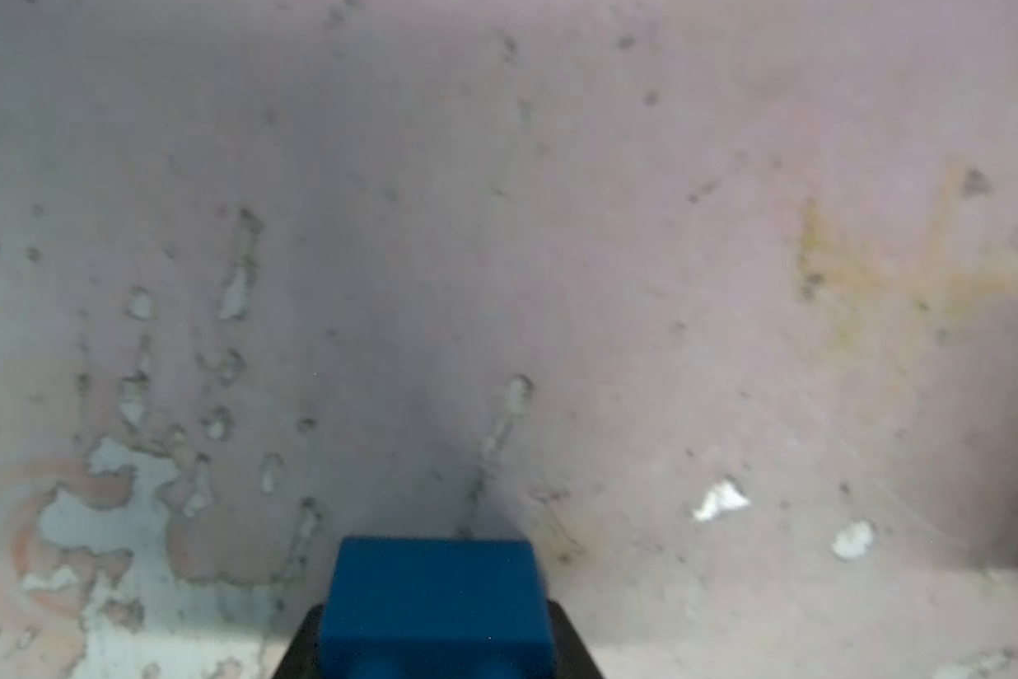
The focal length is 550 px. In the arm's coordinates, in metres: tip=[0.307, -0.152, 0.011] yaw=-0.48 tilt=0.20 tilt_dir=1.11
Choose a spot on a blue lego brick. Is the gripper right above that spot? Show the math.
Blue lego brick: at (436, 620)
Where the gripper would land: (434, 608)
Offset right in the image ≈ 0.001 m
Offset up in the image ≈ 0.013 m, ignoring height (the point only appears below the landing spot because of the viewpoint)
Image right, in the arm's axes = (cos(yaw), sin(yaw)) = (cos(-0.48), sin(-0.48)) = (0.887, -0.462)
Image up, in the arm's axes = (-sin(yaw), cos(yaw)) = (0.462, 0.887)
Move = offset right × image right + offset up × image up = 0.001 × (0.887, -0.462) + 0.013 × (0.462, 0.887) = (0.007, 0.011) m
New position = tip + move = (0.307, -0.152) + (0.007, 0.011) = (0.314, -0.141) m
Length of the move = √(0.007² + 0.011²) = 0.013 m
Lined up (within 0.02 m)? 0.013 < 0.02, so yes
